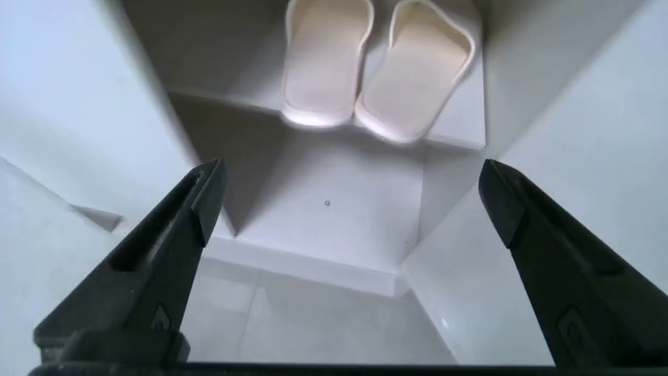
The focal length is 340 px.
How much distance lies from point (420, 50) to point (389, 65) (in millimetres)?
36

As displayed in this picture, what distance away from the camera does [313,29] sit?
35.1 centimetres

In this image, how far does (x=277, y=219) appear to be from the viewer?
502 millimetres

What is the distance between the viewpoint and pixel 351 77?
329 mm

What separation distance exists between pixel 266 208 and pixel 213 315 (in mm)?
219

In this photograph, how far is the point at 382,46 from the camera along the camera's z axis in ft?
1.141

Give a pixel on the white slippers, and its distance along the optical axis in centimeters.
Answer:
(325, 63), 33.6 centimeters

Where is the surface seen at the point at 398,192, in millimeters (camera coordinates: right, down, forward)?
(101, 9, 523)

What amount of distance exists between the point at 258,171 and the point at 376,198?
18.8 centimetres

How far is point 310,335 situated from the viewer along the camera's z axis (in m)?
0.562

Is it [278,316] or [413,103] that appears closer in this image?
[413,103]

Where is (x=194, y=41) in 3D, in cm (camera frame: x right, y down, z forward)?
(-15.4, -16.3, 38.3)

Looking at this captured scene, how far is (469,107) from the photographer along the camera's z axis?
0.328 meters

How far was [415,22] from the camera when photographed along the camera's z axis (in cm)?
34.0

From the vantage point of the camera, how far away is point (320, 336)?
56.1 cm

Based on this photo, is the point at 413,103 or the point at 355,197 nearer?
the point at 413,103

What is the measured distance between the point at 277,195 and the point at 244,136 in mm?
121

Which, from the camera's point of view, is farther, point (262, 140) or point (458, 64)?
point (262, 140)
